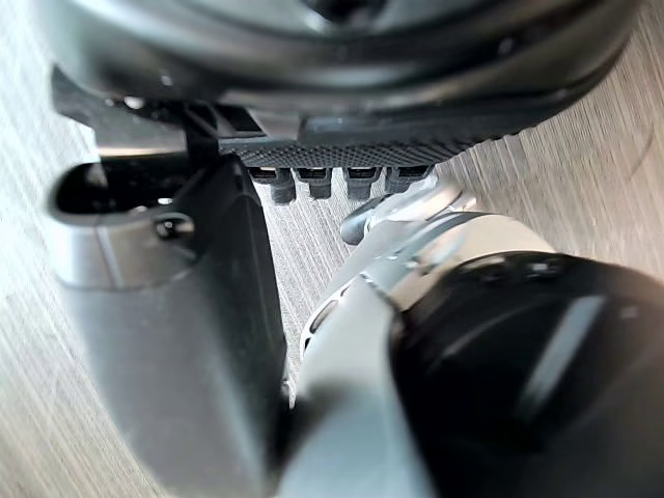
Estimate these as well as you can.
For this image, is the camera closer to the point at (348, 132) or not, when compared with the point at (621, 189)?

Yep

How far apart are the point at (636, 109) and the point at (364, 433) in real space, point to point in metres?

0.79 m

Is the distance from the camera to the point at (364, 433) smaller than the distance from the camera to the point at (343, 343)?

Yep

